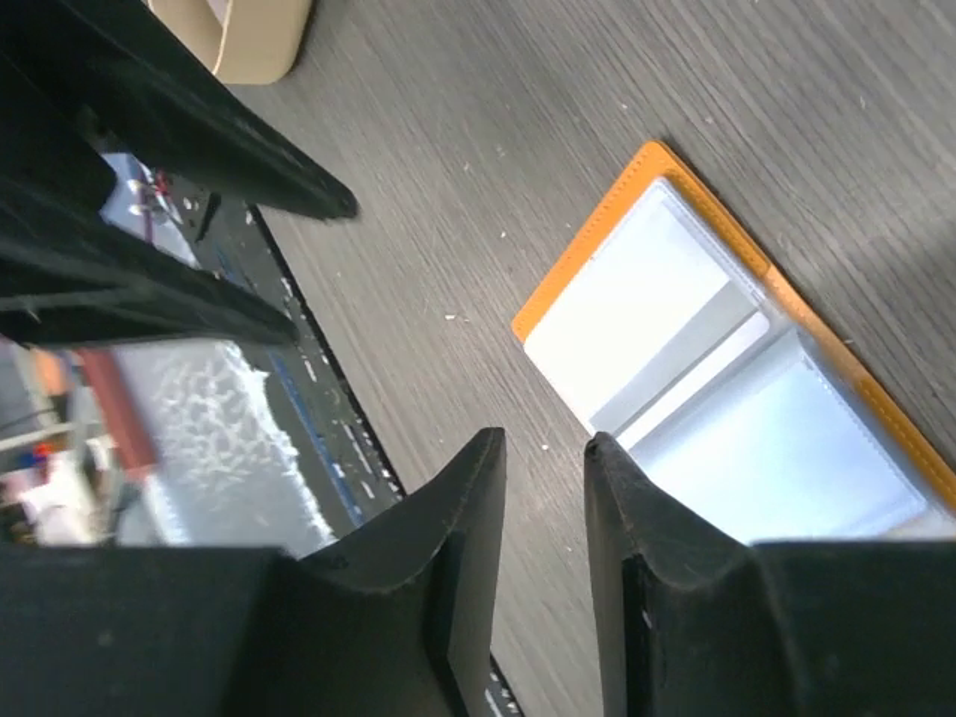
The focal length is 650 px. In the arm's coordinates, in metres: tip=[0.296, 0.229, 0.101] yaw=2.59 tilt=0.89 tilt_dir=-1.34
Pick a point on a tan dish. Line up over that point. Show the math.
Tan dish: at (233, 30)
Going straight down, the gripper lands at: (713, 365)
Error right in the picture ≈ -0.245 m
Error up in the picture ≈ 0.127 m
Picture right, in the arm's axes = (cos(yaw), sin(yaw)) = (cos(2.59), sin(2.59)) = (-0.852, 0.524)
Picture up, in the arm's axes = (-sin(yaw), cos(yaw)) = (-0.524, -0.852)
Move = error right * picture right + error up * picture up = -0.245 * (-0.852, 0.524) + 0.127 * (-0.524, -0.852) = (0.142, -0.237) m
Target = tip + move = (0.296, 0.229) + (0.142, -0.237) = (0.438, -0.008) m
Length of the move = sqrt(0.142^2 + (-0.237)^2) = 0.276 m
Lined up before the move (within 0.02 m)? 0.276 >= 0.02, so no
